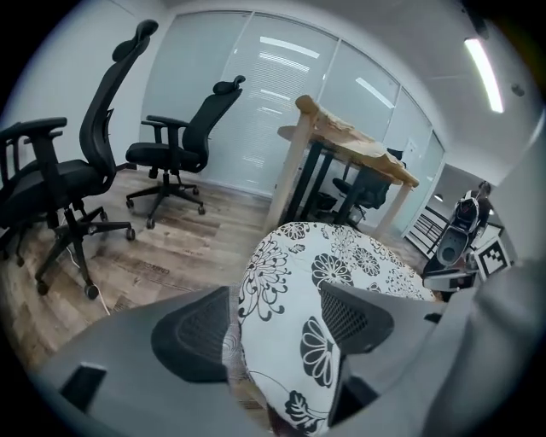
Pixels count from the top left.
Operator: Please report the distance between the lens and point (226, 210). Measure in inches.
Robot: It's 43 in away.
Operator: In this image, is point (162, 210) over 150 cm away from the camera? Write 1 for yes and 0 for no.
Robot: 0
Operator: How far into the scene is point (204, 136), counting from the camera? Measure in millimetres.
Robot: It's roughly 714 mm from the lens.
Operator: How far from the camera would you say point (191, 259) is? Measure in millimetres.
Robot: Looks like 590 mm.
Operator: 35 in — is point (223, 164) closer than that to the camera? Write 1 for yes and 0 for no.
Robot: 0
